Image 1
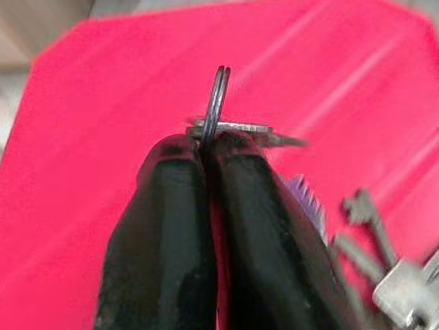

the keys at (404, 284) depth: 15.4 cm.
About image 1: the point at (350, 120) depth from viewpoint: 19.1 cm.
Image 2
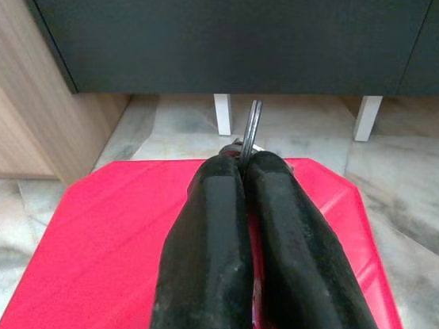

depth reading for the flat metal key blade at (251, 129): 10.0 cm.
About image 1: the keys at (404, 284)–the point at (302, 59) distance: 11.7 cm.
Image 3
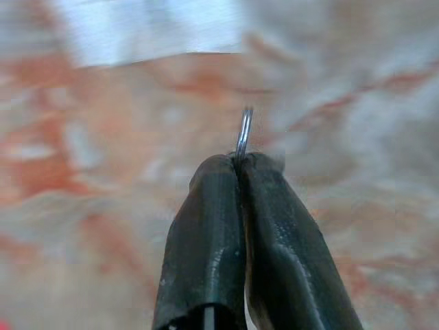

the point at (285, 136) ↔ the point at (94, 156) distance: 13.0 cm.
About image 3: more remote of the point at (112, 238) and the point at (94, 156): The point at (112, 238).
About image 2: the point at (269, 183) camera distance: 7.1 cm.
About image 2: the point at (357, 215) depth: 23.6 cm.
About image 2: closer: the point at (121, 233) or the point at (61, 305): The point at (61, 305).
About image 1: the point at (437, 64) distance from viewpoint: 20.1 cm.
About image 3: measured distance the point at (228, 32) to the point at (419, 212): 24.9 cm.
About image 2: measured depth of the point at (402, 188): 78.5 cm.
